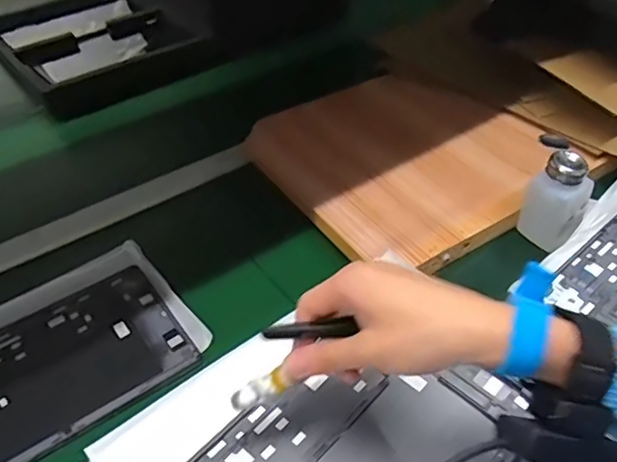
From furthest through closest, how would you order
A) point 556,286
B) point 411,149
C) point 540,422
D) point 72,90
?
point 72,90, point 411,149, point 556,286, point 540,422

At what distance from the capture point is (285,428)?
1.336 ft

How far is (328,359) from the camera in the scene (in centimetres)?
33.3

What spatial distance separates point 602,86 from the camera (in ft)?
2.242

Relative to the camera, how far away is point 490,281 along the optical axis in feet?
2.009

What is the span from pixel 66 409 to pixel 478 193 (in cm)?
48.3

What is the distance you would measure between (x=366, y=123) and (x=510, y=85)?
0.210m

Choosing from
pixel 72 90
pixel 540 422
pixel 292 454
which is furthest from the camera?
pixel 72 90

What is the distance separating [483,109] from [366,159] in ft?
0.679

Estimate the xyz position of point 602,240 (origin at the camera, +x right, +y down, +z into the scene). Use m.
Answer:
(0.302, 0.009, 0.553)

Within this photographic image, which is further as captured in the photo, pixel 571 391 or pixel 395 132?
pixel 395 132

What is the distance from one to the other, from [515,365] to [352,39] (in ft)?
2.750

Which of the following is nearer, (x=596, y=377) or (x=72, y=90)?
(x=596, y=377)

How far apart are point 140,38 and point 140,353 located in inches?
27.10

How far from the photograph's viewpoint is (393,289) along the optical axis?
318 millimetres

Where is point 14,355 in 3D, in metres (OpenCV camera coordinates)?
(-0.288, 0.125, 0.607)

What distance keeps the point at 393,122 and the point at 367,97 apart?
0.090 metres

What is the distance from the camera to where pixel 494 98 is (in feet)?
2.624

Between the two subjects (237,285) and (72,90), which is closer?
(237,285)

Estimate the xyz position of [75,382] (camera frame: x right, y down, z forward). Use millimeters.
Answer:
(-219, 145, 573)

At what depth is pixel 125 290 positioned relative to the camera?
2.142ft

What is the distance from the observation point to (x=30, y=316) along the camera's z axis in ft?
2.116

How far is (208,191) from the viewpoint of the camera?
782mm
